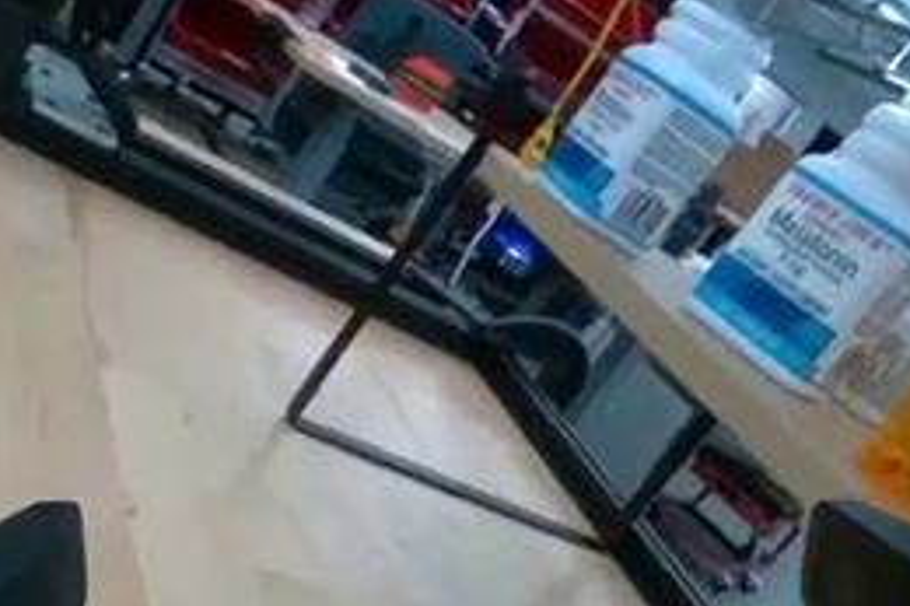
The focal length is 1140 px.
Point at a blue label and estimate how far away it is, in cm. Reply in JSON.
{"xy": [743, 303], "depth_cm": 34.7}
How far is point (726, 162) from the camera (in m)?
0.40
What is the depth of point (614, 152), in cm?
39.5
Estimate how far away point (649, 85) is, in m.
0.39
